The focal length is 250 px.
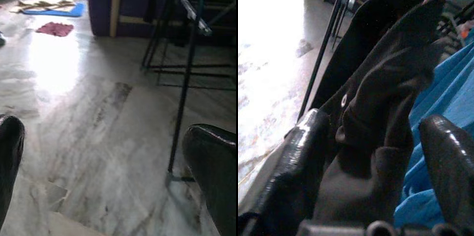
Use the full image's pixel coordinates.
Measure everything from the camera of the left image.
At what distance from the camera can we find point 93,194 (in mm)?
921

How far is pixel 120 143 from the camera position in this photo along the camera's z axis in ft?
3.683

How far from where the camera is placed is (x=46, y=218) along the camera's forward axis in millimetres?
834

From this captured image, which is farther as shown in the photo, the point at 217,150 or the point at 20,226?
the point at 20,226

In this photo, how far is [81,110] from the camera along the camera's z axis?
4.123ft

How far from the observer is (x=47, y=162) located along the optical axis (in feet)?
3.281

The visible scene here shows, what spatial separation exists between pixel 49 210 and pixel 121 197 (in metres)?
0.260

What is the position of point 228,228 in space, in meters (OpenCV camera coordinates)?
(0.033, 0.034, 0.080)

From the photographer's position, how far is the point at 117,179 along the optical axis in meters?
0.983

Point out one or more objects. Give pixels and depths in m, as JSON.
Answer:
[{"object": "marble floor", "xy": [94, 109], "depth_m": 1.275}]

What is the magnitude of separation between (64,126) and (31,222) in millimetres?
460

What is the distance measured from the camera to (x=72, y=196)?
2.965 feet

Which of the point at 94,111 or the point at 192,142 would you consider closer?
the point at 192,142

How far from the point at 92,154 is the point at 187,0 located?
71.0 centimetres

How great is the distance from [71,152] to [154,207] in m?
0.392

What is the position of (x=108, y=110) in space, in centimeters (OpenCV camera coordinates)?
(-5.2, -3.6, 127.7)

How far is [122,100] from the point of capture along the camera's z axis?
1352 millimetres

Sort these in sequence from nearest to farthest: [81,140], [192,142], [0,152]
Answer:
[0,152] → [192,142] → [81,140]
